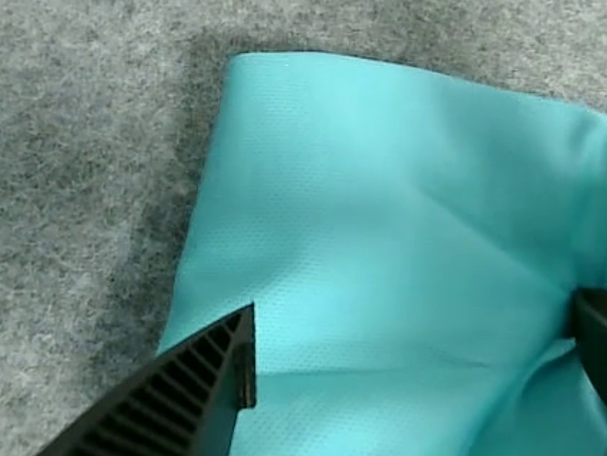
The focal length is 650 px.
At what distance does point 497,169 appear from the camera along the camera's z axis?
19.6cm

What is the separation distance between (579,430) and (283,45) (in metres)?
0.147

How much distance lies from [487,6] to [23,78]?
0.159 m

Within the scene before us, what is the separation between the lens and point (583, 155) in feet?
0.646

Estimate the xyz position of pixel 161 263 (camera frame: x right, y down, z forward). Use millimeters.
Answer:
(-43, 11, 193)

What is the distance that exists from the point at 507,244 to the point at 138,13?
0.136 meters

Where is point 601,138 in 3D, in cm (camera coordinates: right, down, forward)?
(8.9, -2.7, 19.7)

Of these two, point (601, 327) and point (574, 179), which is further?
point (574, 179)

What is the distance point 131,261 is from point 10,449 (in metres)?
0.060

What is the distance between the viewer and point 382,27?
0.225 meters

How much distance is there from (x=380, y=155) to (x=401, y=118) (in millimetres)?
14

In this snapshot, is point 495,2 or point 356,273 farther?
point 495,2

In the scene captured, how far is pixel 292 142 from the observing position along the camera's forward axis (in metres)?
0.191

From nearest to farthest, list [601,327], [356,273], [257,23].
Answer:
[601,327], [356,273], [257,23]

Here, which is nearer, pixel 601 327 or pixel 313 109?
pixel 601 327

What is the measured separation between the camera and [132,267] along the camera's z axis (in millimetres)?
191

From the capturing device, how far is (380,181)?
192 mm

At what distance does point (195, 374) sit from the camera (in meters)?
0.111

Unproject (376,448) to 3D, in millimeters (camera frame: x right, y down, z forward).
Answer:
(19, 59, 173)

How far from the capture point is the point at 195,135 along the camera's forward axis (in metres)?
0.203

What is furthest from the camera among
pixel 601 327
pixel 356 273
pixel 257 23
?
pixel 257 23

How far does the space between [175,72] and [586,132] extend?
12.8 centimetres

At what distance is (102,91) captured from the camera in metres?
0.200
